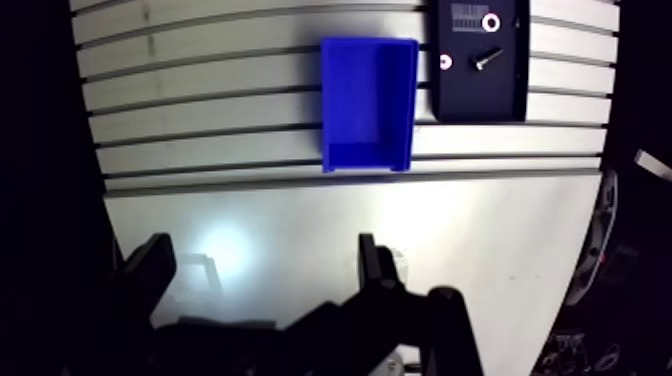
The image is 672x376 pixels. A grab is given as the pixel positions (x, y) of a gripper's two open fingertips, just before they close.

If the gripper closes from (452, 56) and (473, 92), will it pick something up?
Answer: No

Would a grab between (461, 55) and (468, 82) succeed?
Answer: No

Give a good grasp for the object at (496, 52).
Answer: [[481, 46], [493, 69]]

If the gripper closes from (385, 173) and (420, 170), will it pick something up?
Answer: No

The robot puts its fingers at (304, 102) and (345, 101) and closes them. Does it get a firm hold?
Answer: Yes

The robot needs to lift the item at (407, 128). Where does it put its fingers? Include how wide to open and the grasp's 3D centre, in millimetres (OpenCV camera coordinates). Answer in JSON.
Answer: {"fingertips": [[385, 90], [423, 92]], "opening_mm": 46, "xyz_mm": [85, -124, 430]}

